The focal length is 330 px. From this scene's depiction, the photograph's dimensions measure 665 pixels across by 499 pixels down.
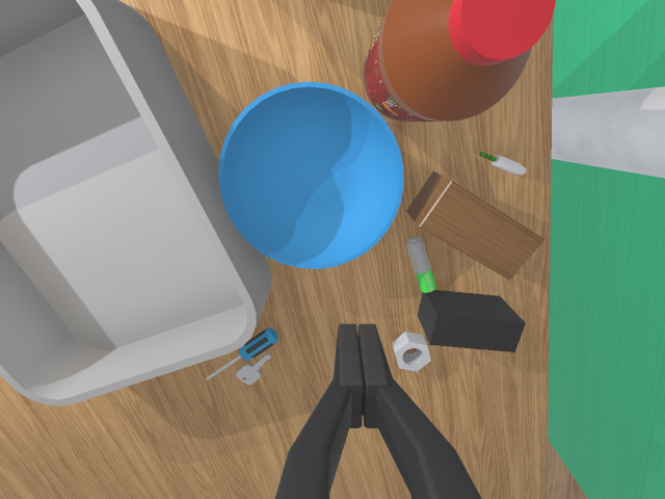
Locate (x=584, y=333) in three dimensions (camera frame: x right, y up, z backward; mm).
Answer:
(605, -201, -799)

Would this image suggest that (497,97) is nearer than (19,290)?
Yes

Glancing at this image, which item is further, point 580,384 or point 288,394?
point 580,384

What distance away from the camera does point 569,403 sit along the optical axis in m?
0.93

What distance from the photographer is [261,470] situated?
0.41 meters

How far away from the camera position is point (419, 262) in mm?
290

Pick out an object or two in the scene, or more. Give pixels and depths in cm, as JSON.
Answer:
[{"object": "plug", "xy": [505, 163], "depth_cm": 26.5}, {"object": "screwdriver", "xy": [253, 347], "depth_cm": 32.0}, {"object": "bowl", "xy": [311, 175], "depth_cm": 27.4}, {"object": "battery", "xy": [421, 264], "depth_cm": 29.1}, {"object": "nut", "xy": [414, 358], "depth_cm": 33.5}, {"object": "bottle", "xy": [444, 53], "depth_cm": 13.0}]

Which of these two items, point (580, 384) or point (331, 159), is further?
point (580, 384)

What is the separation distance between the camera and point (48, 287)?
313 millimetres

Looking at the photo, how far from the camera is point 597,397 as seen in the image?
79.8 centimetres

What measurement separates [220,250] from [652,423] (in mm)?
880

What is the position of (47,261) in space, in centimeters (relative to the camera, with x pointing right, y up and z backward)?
(-26.0, -1.1, -30.4)

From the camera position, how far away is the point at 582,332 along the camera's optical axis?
2.646ft

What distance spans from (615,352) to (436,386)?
606 mm

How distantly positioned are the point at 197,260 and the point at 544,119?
313mm

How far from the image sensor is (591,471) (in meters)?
0.89

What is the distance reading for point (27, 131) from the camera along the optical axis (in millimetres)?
263

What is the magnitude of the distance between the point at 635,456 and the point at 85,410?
1019 mm
